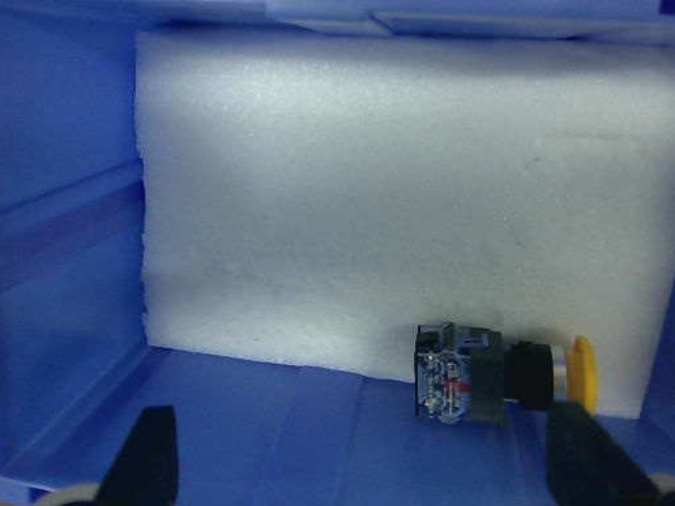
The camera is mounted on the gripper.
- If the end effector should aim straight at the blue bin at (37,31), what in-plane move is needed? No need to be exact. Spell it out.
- Left by eleven centimetres and up by eleven centimetres.
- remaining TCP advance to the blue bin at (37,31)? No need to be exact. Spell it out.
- Seven centimetres.
